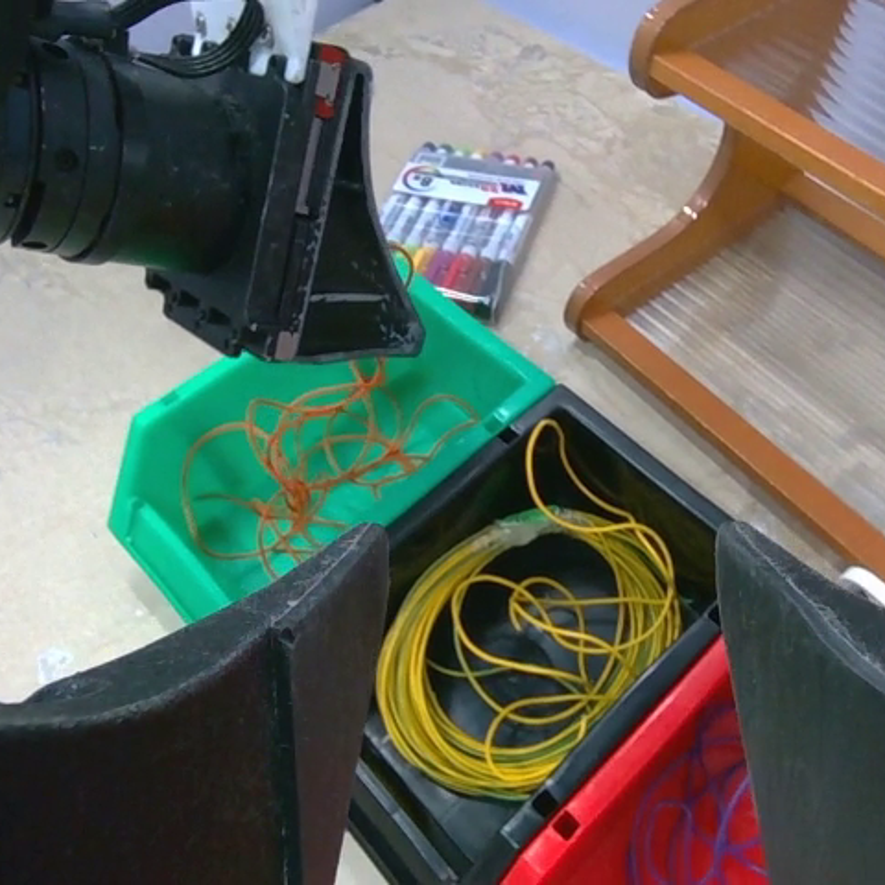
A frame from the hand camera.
Prompt: how far ahead of the gripper tips is the marker pack along its axis
(in mm)
Response: 370 millimeters

Prompt: Operator check: the marker pack left or right of TCP?
Response: left

Prompt: What's the left-right separation from the fingertips to the black bin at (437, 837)? (in mm)
Response: left by 46 millimeters

Prompt: Depth to the black bin, please. (in mm)
Response: 311 millimeters

